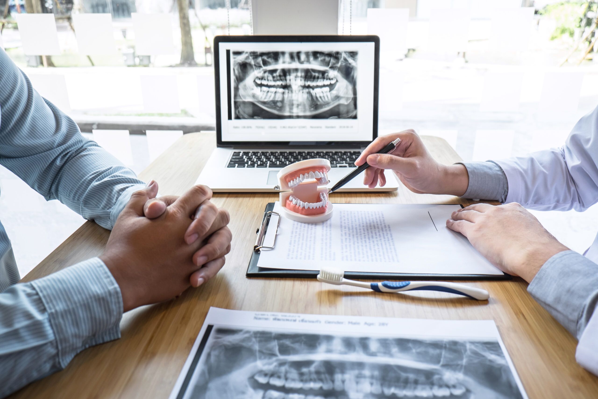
closer one? the laptop keyboard seen at column 291, row 158 / the white paper document seen at column 376, row 241 the white paper document
Given the clipboard seen at column 362, row 276 and the laptop seen at column 292, row 109, return the one closer to the camera. the clipboard
From the camera, how far is the spot at column 155, row 231? (Unit: inches) 22.8 in
Which would the camera see as farther away: the toothbrush seen at column 402, row 285 or the spot at column 460, row 29? the spot at column 460, row 29
Find the distance between the spot at column 321, row 123 and the camera. (Unit: inches) 39.3 in
What is the distance between the camera and the spot at column 467, row 11? (Unit: inches) 52.7 in
